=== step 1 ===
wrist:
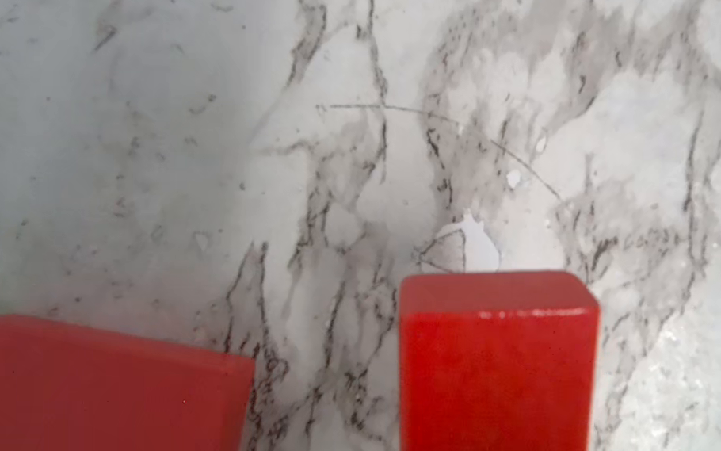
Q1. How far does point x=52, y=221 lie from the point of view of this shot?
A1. The depth is 16.0 centimetres.

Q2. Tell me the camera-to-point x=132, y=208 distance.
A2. Estimated at 15.7 centimetres.

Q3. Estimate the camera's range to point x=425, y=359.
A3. Close to 7.6 centimetres.

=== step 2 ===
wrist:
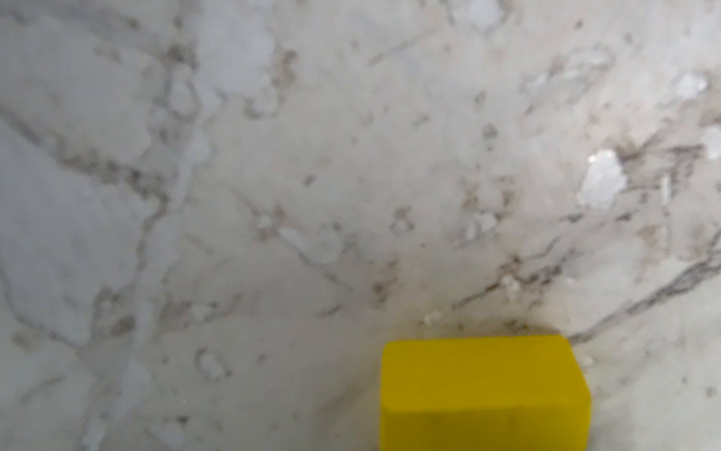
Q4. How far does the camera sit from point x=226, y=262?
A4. Depth: 8.4 centimetres.

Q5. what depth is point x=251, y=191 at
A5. Point x=251, y=191 sits about 8.0 centimetres away.

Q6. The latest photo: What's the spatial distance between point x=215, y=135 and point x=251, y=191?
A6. roughly 0.8 centimetres

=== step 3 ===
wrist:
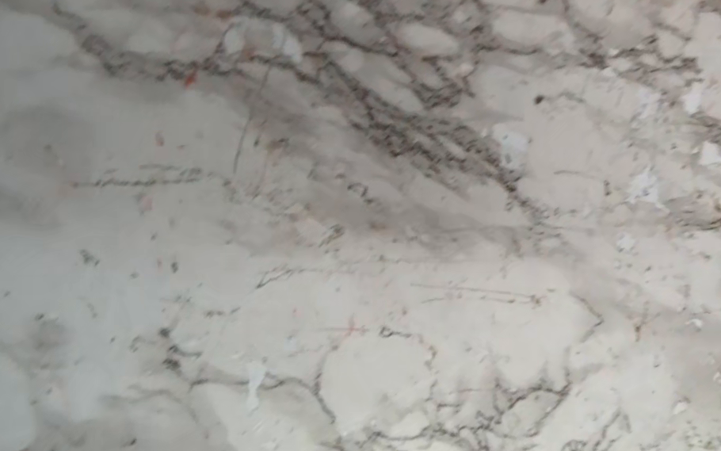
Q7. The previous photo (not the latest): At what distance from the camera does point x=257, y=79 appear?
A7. 7.4 centimetres, roughly.

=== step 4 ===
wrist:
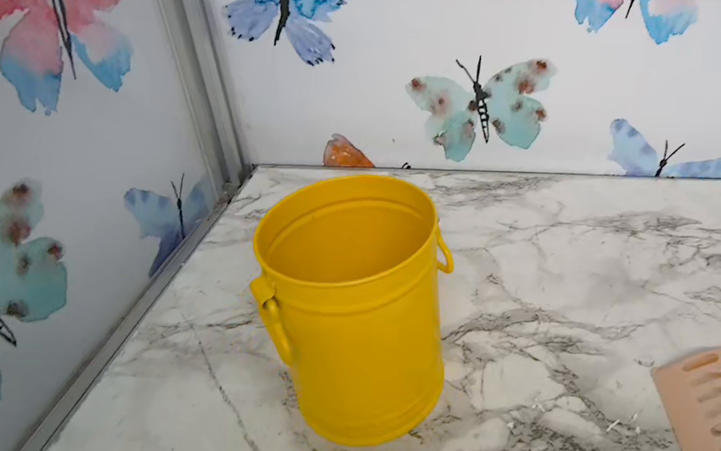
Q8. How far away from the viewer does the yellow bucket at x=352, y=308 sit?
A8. It's about 26.3 centimetres away.

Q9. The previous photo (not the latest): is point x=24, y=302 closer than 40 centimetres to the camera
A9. yes

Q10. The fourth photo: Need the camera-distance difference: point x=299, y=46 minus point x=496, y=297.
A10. Point x=299, y=46 sits 15.5 centimetres further back.

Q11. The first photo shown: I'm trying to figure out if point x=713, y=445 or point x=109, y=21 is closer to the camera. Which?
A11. That's point x=713, y=445.

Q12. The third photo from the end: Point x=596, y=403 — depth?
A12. Around 9.2 centimetres.

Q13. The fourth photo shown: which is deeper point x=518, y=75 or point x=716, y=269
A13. Point x=518, y=75 is the farther one.

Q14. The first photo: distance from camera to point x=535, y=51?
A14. Roughly 14.1 centimetres from the viewpoint.

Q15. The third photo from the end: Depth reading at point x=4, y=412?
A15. Roughly 9.7 centimetres from the viewpoint.

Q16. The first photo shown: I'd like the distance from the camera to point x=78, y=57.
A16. Around 16.2 centimetres.

